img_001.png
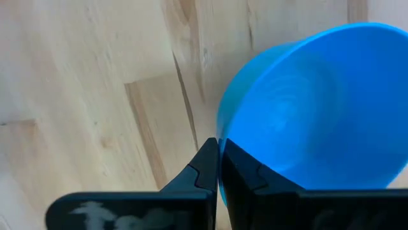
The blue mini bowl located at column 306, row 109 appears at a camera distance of 147 millimetres.
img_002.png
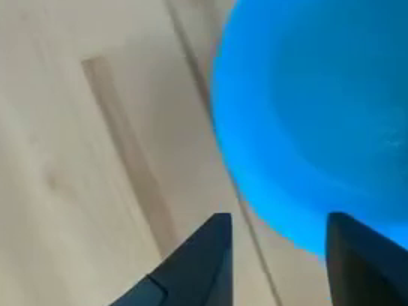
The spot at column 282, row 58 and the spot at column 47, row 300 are 164 millimetres apart.
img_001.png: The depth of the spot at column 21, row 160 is 188 millimetres.
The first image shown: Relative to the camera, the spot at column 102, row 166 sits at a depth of 184 millimetres.
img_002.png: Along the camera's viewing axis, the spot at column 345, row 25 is 190 millimetres out.
